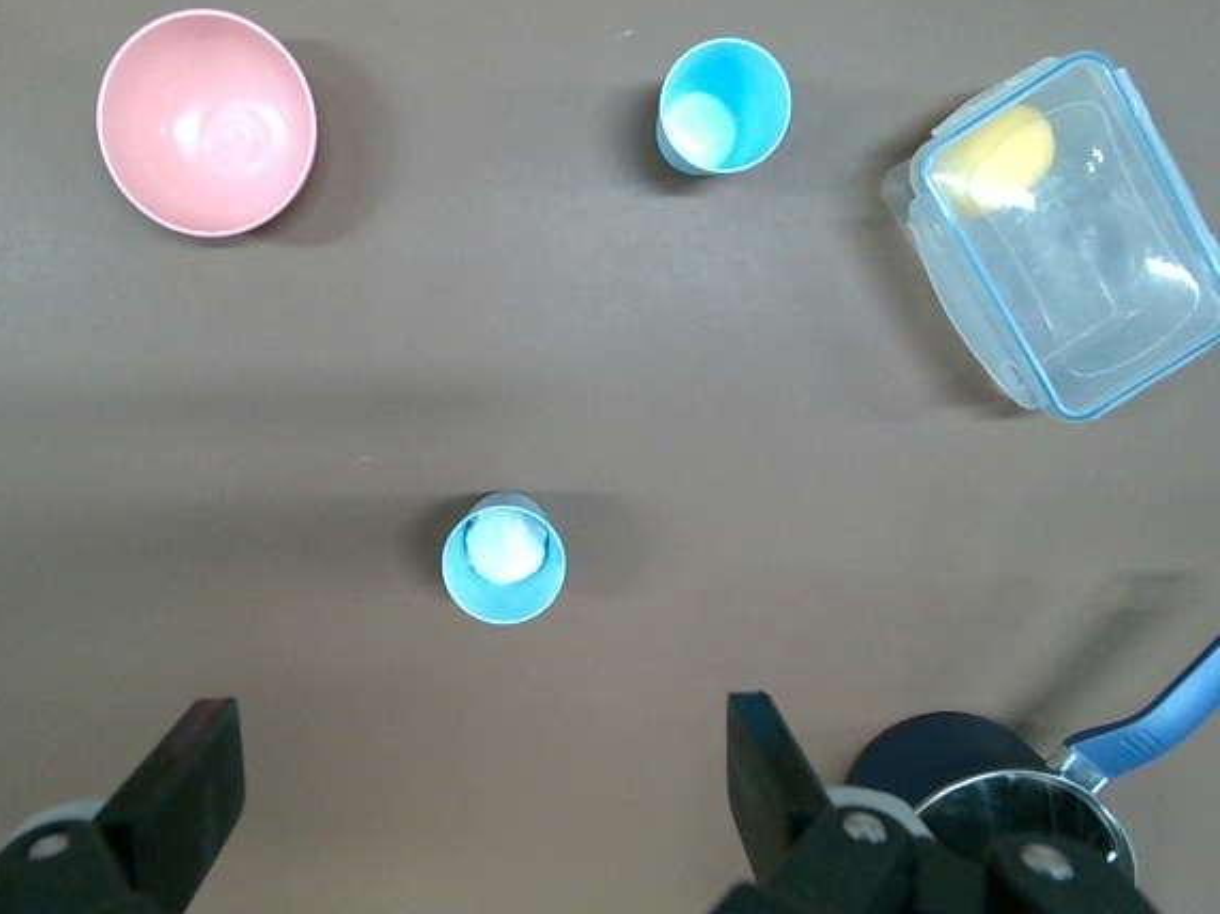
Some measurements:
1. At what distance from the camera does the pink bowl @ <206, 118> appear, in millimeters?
537
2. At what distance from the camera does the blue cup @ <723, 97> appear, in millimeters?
541
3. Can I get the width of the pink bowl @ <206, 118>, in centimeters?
13.4
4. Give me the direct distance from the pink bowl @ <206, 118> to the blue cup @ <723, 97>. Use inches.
13.3
